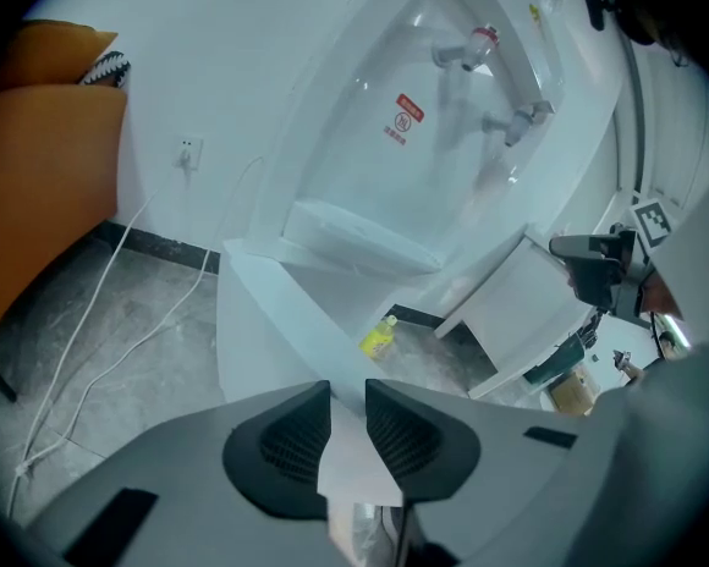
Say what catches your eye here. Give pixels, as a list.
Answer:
- water dispenser [353, 174]
- red sticker [405, 119]

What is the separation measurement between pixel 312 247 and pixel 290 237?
0.072 ft

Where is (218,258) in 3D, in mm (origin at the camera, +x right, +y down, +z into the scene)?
(-492, -94, 575)

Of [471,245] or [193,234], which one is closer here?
[193,234]

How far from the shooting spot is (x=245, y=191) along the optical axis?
0.466 m

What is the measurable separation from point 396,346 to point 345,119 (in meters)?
0.833

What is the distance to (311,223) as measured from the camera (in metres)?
0.151

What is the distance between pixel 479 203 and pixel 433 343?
3.006 ft

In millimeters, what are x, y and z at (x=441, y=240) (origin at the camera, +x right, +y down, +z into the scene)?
(135, -68, 268)

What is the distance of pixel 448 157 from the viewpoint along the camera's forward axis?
183 mm

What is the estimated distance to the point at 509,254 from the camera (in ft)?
2.791

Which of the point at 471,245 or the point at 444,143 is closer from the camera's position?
the point at 444,143

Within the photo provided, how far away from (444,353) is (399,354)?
15.02 inches

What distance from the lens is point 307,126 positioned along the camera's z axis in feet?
0.356

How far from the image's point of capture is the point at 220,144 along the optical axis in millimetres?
366

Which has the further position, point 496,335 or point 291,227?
point 496,335

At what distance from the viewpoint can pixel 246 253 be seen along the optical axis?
0.522 ft

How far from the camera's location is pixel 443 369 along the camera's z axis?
84.5 cm
